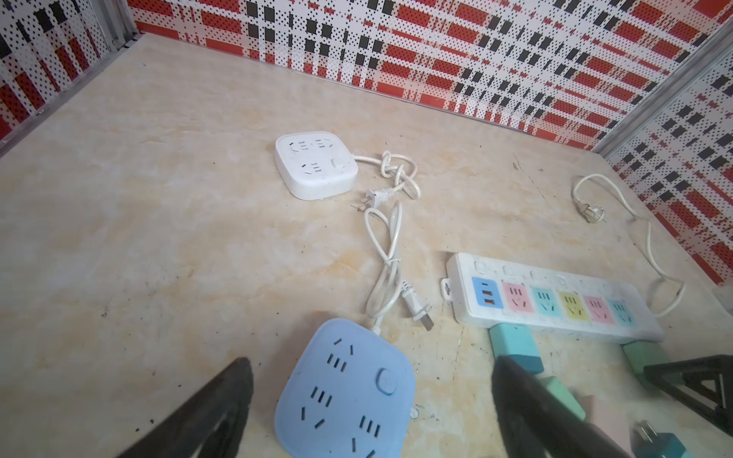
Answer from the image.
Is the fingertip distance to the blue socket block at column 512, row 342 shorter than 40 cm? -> Yep.
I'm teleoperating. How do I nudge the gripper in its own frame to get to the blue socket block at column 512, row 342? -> Right 152 mm; down 139 mm; forward 130 mm.
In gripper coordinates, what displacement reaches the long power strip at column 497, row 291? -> Right 150 mm; down 114 mm; forward 176 mm.
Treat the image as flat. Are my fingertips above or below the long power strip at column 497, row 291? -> Below.
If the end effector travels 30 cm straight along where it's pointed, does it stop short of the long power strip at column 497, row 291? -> Nope.
